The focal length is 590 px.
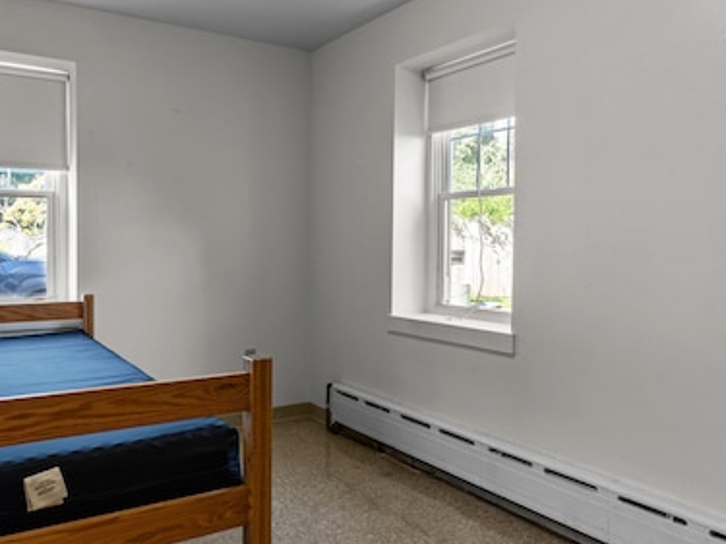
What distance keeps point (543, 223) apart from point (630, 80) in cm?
66

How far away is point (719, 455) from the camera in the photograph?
7.08 ft

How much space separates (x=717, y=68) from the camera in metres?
2.10

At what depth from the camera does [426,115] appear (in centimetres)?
345

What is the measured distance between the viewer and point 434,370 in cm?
322

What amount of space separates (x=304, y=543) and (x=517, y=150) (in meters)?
1.90

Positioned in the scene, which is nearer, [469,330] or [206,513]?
[206,513]

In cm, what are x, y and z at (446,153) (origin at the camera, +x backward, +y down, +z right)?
(-345, -68, 46)

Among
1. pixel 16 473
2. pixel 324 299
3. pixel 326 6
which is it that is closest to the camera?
pixel 16 473

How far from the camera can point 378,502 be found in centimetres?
285

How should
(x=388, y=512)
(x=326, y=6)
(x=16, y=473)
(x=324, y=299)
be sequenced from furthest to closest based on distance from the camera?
1. (x=324, y=299)
2. (x=326, y=6)
3. (x=388, y=512)
4. (x=16, y=473)

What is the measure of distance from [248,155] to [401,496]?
2.24 m

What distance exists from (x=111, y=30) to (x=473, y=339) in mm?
2647

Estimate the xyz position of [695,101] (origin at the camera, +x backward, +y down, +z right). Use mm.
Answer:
(-2153, -591, 1127)

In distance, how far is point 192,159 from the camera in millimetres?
3604

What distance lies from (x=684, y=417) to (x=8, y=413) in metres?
2.13

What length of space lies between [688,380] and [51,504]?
2037mm

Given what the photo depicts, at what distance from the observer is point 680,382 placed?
224 cm

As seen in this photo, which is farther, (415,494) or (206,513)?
(415,494)

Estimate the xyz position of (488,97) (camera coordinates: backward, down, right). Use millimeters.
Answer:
(-3053, -888, 624)

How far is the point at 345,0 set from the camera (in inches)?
126

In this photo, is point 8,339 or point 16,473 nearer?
point 16,473

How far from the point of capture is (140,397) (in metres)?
1.43
